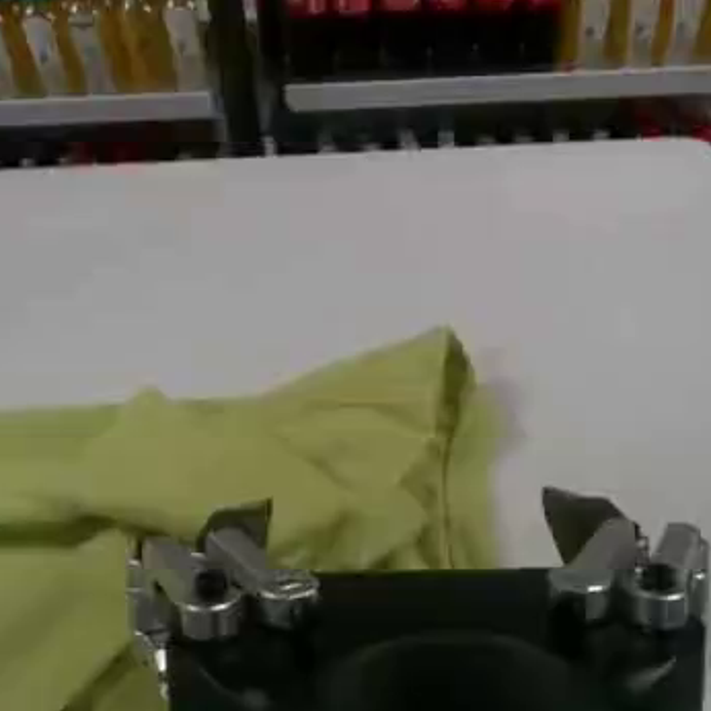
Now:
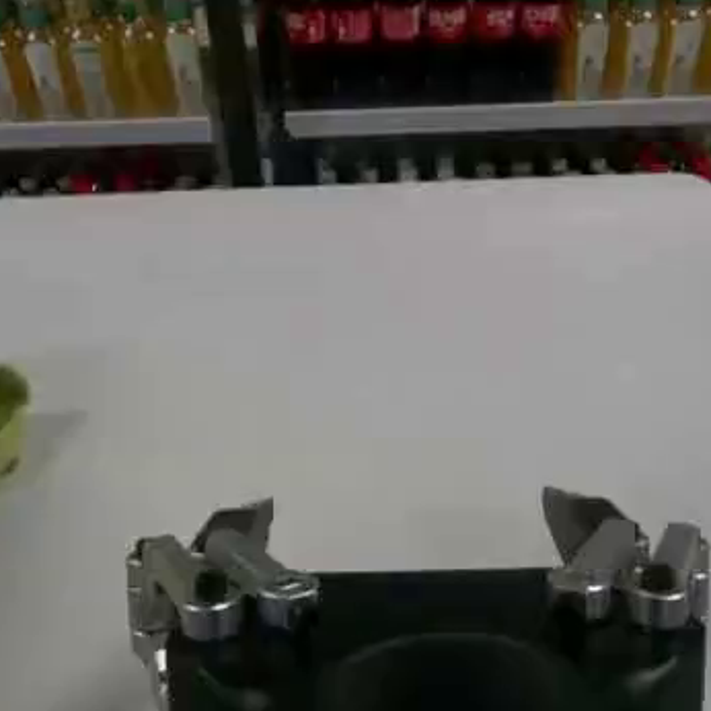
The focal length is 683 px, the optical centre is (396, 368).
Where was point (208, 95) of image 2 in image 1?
[208, 69]
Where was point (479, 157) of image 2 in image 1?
[480, 129]
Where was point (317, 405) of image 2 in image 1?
[325, 367]
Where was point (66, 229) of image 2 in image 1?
[72, 201]
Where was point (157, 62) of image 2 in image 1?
[156, 36]
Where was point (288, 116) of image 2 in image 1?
[289, 89]
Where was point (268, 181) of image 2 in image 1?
[268, 155]
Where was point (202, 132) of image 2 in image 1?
[202, 107]
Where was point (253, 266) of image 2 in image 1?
[259, 234]
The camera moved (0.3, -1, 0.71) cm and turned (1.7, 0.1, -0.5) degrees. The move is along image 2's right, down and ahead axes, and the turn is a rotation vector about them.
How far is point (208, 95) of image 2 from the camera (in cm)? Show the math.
In image 1: (208, 69)
Lens distortion: small
Corrected for the turn = (208, 69) rotated by (-1.7, -0.1, 0.5) degrees = (212, 91)
Shift in x = 212 - 208 = 4 px, too small to triangulate
Depth by eye ≈ 102.4 cm
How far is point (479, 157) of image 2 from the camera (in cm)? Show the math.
In image 1: (480, 129)
Lens distortion: small
Corrected for the turn = (480, 129) rotated by (-1.7, -0.1, 0.5) degrees = (480, 152)
Shift in y = 152 - 157 = -5 px, too small to triangulate
Depth by eye ≈ 129.0 cm
